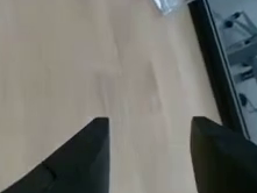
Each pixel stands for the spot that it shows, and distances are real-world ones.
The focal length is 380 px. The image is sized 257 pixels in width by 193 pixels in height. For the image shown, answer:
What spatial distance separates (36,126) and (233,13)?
3.71 meters

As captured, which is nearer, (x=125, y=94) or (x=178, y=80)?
(x=125, y=94)

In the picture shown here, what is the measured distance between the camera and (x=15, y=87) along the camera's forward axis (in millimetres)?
199

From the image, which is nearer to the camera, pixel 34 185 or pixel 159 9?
pixel 34 185

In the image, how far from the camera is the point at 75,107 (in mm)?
232

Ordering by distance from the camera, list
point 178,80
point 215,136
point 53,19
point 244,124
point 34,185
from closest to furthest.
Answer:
point 34,185 → point 215,136 → point 53,19 → point 178,80 → point 244,124

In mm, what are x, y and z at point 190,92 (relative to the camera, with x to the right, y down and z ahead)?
(59, -4, 367)

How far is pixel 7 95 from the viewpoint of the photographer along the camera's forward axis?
0.19 meters

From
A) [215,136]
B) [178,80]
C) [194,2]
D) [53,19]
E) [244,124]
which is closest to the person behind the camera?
[215,136]

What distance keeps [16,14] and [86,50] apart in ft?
0.19

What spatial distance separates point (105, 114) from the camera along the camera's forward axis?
25.3cm

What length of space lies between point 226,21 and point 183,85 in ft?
10.57

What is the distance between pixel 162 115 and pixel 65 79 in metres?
0.11

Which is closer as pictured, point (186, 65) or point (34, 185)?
point (34, 185)

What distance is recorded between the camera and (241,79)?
10.325 ft

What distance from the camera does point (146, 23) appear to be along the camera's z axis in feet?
1.12

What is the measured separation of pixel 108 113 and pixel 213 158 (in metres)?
0.17

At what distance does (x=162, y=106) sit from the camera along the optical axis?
0.32m

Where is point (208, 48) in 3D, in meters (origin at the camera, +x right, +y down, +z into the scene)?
(0.090, -0.055, 0.424)

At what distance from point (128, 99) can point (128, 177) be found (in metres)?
0.06

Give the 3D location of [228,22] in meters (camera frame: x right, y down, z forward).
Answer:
(0.917, -0.681, 3.448)

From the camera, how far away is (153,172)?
27.4 centimetres

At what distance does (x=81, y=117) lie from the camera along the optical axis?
234 mm
